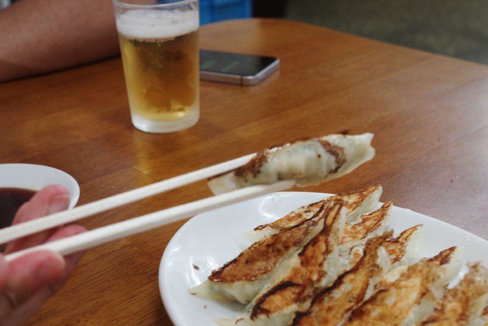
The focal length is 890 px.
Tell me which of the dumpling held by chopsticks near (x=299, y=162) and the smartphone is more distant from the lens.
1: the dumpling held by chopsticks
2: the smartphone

2

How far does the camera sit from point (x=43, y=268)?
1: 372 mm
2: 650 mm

1

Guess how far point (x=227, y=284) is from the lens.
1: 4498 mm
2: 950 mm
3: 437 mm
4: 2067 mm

3

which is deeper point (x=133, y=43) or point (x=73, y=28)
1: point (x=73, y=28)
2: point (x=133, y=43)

1

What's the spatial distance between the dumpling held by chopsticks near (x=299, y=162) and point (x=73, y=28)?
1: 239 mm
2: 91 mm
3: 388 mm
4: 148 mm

3

